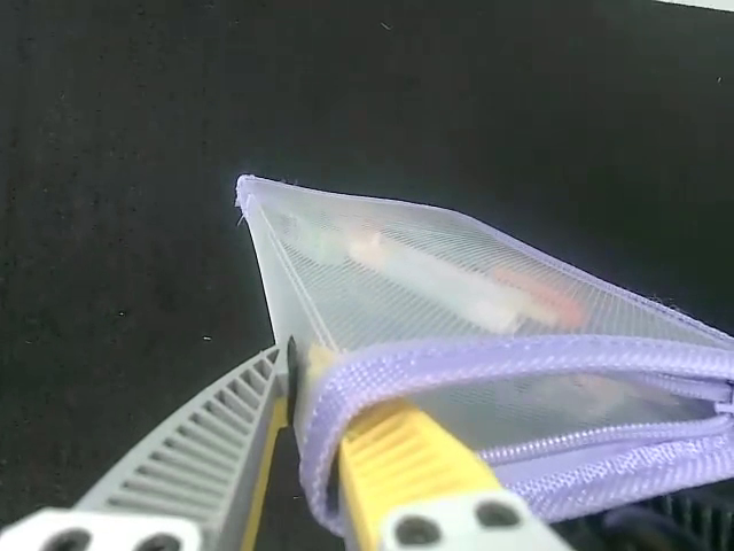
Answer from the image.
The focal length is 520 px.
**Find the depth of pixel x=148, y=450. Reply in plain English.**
Its depth is about 90 mm.

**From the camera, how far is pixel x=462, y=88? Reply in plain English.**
The depth is 323 mm.

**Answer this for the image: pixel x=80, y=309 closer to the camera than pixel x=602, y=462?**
No

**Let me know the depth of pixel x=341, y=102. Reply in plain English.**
Close to 311 mm.

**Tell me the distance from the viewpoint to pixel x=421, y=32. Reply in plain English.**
Around 324 mm.

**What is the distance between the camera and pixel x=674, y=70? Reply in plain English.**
It's roughly 345 mm from the lens.

